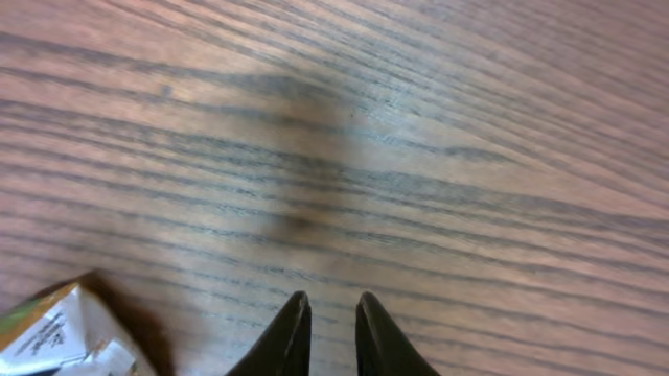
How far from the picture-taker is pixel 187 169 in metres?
0.117

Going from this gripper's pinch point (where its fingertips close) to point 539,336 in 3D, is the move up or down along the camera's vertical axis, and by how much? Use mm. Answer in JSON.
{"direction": "down", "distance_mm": 23}

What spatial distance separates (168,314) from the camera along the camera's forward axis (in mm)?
124

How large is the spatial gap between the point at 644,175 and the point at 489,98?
0.065 metres

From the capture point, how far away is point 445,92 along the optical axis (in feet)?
0.379

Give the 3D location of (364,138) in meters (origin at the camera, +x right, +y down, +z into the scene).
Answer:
(0.011, -0.017, 0.117)

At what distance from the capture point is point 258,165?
0.385 ft

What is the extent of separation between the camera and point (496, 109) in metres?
0.117

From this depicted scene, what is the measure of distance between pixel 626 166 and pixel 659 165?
0.46 inches

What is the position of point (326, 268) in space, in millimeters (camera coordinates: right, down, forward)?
(-2, 30, 123)

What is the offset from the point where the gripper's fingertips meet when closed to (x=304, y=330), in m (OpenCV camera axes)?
(-0.006, 0.001, -0.012)

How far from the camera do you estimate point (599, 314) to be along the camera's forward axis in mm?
129

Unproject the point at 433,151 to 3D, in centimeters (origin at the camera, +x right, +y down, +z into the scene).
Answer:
(3.6, -1.2, 11.8)

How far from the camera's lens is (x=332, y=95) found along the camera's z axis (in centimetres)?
11.5

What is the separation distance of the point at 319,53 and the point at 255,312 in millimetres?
95

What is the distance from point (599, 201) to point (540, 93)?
0.046 meters

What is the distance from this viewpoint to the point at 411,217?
0.121m

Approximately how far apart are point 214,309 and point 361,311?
0.065 meters

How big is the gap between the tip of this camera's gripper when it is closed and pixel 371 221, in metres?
0.037

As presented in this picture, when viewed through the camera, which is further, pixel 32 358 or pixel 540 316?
pixel 540 316

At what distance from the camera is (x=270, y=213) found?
12.0 centimetres

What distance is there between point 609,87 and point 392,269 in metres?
0.099

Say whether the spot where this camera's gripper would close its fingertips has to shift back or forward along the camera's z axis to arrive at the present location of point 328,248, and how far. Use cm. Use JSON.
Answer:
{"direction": "forward", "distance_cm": 2.7}
